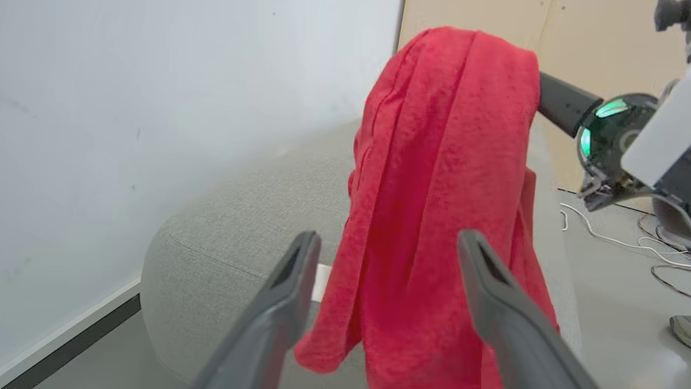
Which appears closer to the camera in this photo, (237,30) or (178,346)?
(178,346)

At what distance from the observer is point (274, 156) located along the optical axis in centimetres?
101.7

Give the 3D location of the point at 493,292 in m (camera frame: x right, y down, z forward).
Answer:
(0.035, 0.023, 0.076)

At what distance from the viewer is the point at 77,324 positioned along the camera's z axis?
1.998 ft

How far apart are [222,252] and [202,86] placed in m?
0.44

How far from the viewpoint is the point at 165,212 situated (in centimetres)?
72.6

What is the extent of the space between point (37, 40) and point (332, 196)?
0.43 m

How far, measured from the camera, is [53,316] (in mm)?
579

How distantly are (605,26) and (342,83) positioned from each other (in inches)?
40.63

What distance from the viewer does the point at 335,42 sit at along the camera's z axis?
113.1 centimetres

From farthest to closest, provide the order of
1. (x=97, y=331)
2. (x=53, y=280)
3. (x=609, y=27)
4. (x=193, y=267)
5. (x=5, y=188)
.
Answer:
(x=609, y=27) > (x=97, y=331) > (x=53, y=280) > (x=5, y=188) > (x=193, y=267)

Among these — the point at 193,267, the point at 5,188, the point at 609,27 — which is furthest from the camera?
the point at 609,27

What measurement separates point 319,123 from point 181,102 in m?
0.55

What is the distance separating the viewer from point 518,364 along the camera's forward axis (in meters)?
0.06

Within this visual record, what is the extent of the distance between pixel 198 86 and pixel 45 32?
0.26m

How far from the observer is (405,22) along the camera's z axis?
1543 mm

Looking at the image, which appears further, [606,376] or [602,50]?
[602,50]

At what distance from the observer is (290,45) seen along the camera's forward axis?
0.93 m

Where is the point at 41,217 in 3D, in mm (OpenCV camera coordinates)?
(-444, 34, 528)

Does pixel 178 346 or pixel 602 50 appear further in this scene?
pixel 602 50

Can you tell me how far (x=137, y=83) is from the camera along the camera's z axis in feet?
1.99

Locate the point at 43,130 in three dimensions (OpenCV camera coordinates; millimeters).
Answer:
(-415, -88, 501)

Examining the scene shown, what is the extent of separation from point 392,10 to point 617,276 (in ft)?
4.37
